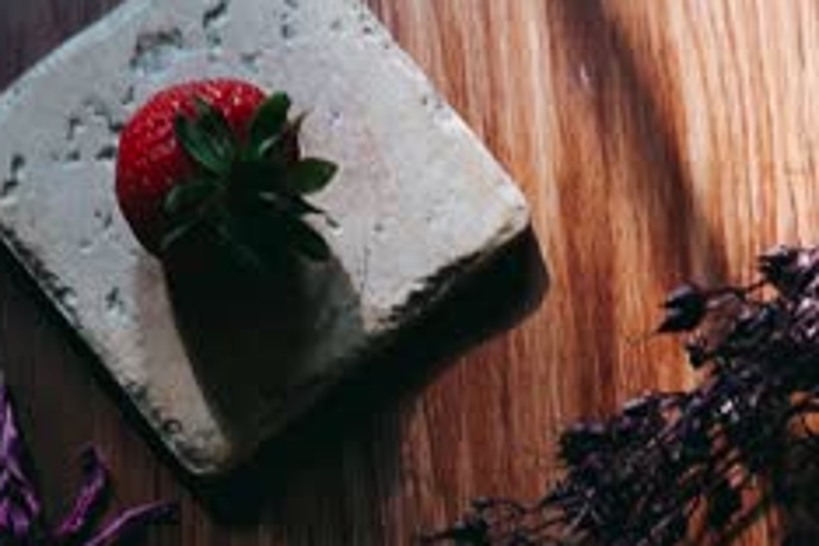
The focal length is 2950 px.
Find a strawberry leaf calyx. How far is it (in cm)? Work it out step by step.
Position in the image: (246, 187)
Edges: (197, 99), (313, 260)
Span in the image = sqrt((313 - 197)^2 + (260 - 99)^2) = 198 px
Physical span: about 4.4 cm
Depth = focal length * physical span / span in the image = 2950 * 4.4 / 198 = 65.6 cm
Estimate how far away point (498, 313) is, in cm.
70.2
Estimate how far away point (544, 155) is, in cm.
70.6
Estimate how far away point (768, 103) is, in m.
0.704
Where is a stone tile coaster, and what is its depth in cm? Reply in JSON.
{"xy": [351, 117], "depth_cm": 69.9}
